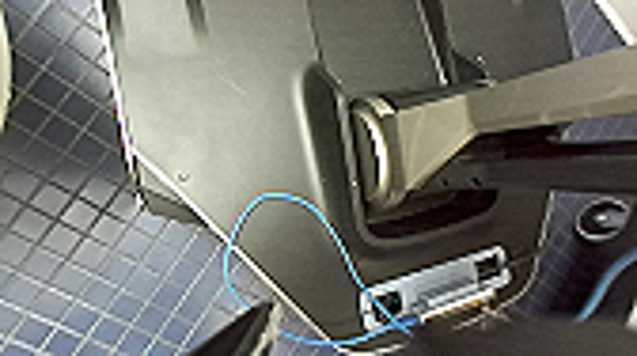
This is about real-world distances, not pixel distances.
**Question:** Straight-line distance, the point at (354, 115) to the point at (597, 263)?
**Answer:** 100.0 centimetres

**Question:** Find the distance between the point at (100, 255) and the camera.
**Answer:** 59.4 centimetres

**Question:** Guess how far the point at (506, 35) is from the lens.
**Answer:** 48.6 centimetres

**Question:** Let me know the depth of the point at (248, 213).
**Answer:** 36.3 centimetres

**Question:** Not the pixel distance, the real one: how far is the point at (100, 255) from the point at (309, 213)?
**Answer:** 43.5 centimetres

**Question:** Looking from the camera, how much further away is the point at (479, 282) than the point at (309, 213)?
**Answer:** 6.0 centimetres

